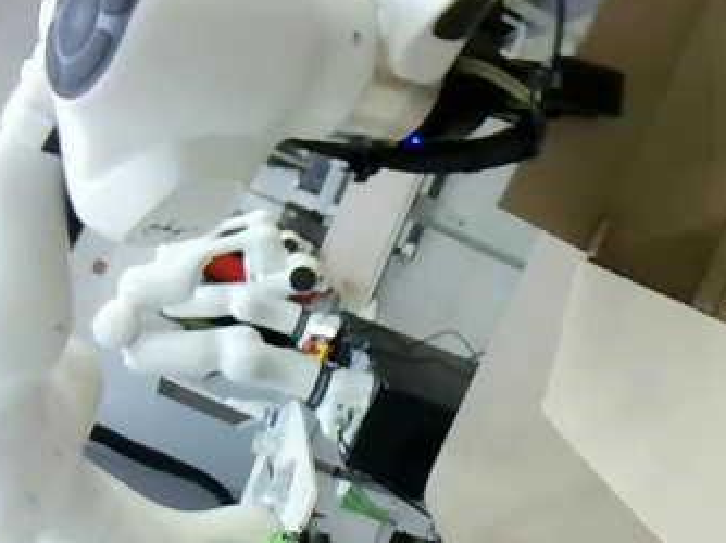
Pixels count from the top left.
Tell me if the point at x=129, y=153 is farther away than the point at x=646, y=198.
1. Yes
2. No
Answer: 2
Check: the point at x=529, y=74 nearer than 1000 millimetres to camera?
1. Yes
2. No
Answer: 1
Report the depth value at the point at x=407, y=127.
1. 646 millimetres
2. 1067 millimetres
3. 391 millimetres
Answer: 3
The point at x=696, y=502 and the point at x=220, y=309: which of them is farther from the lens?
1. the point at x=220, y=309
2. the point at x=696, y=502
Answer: 1
